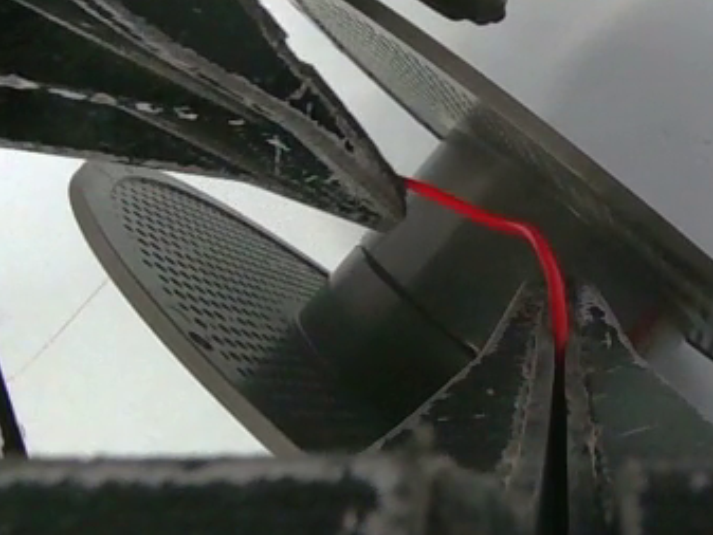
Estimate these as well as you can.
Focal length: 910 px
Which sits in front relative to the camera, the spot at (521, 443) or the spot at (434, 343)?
Should be the spot at (521, 443).

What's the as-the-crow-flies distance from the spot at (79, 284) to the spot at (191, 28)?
The distance is about 29.3 centimeters.

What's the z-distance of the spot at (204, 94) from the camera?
15.0 centimeters.

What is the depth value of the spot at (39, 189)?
I'd estimate 41.9 centimeters.

